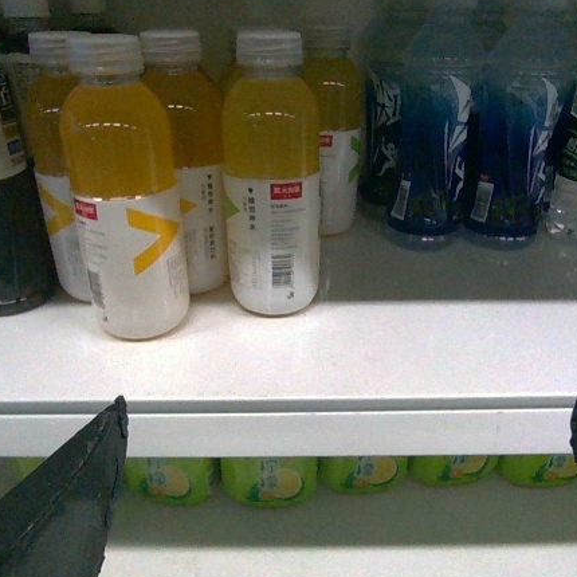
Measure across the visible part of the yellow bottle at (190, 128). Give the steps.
Actual span ≈ 17.6 cm
Opposite edges: (168, 30), (224, 280)
Span in the image = √((224 − 168)² + (280 − 30)²) = 256 px
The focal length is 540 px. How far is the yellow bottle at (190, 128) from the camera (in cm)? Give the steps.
Depth = focal length × actual span ÷ span in the image = 540 × 17.6 ÷ 256 = 37.1 cm
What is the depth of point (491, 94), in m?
0.446
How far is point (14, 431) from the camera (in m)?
0.313
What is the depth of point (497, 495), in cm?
55.5
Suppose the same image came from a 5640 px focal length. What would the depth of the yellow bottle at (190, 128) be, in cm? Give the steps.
Depth = focal length × actual span ÷ span in the image = 5640 × 17.6 ÷ 256 = 387.8 cm
